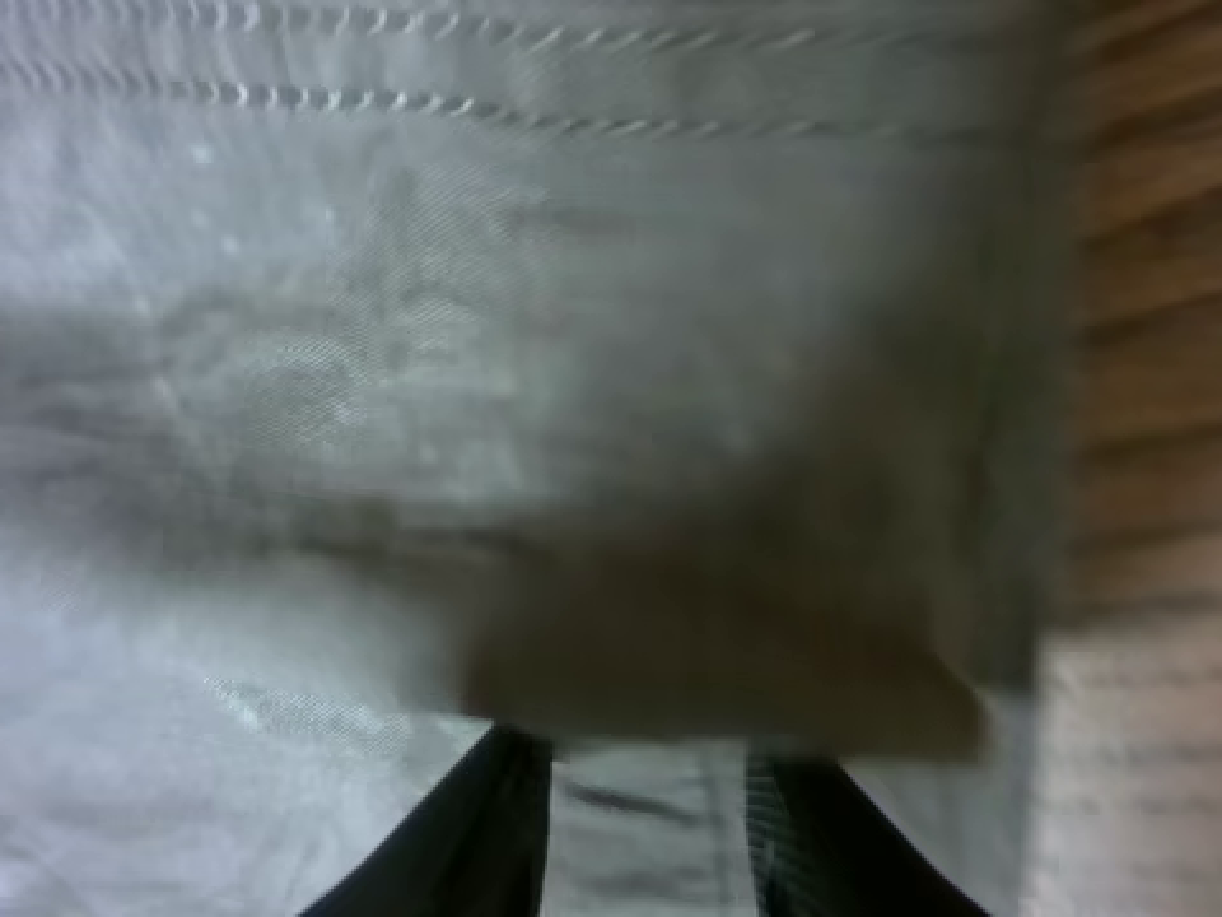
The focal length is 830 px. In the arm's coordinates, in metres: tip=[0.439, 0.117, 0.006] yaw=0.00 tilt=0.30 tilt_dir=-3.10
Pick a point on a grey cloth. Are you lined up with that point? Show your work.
Grey cloth: pixel (451, 352)
Going straight down, the gripper lands at: (668, 698)
Error right in the image: about -0.026 m
Error up in the image: about 0.043 m
Image right, in the arm's axes = (cos(yaw), sin(yaw)) = (cos(0.00), sin(0.00)) = (1.000, 0.000)
Image up, in the arm's axes = (-sin(yaw), cos(yaw)) = (0.000, 1.000)
Move = error right * image right + error up * image up = -0.026 * (1.000, 0.000) + 0.043 * (0.000, 1.000) = (-0.026, 0.043) m
Target = tip + move = (0.439, 0.117) + (-0.026, 0.043) = (0.413, 0.160) m
Distance to move = sqrt((-0.026)^2 + 0.043^2) = 0.050 m
Lined up (within 0.02 m)? 0.050 >= 0.02, so no
